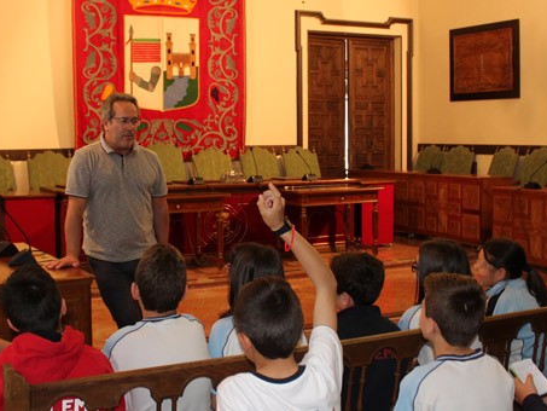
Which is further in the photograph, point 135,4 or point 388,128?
point 388,128

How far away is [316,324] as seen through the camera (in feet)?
7.52

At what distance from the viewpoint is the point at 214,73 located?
10744 mm

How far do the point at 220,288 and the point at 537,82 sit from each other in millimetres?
4865

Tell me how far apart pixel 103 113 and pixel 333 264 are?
1.66 metres

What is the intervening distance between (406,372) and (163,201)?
75.0 inches

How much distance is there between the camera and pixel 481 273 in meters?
3.76

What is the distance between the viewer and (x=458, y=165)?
11253 mm

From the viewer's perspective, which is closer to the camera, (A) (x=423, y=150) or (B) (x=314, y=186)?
(B) (x=314, y=186)

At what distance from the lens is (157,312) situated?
289 cm

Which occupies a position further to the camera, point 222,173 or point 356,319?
point 222,173

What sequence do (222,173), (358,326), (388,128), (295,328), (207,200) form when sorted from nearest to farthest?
(295,328) → (358,326) → (207,200) → (222,173) → (388,128)

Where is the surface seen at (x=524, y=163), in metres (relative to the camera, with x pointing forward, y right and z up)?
(10.24, 2.97, 0.49)

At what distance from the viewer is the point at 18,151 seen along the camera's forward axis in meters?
9.82

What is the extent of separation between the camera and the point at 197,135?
420 inches

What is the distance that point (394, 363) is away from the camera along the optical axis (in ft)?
9.47

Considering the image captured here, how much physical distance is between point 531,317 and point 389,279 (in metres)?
5.18

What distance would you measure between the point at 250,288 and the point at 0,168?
7855 millimetres

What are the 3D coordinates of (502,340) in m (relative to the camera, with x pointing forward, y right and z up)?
(3.04, 0.81, -0.47)

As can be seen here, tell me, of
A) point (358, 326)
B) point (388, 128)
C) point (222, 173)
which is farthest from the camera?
point (388, 128)

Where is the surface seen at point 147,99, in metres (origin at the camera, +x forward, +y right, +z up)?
(10.37, -1.50, 1.26)

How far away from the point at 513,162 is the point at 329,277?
27.9ft

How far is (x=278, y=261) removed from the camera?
3047 mm
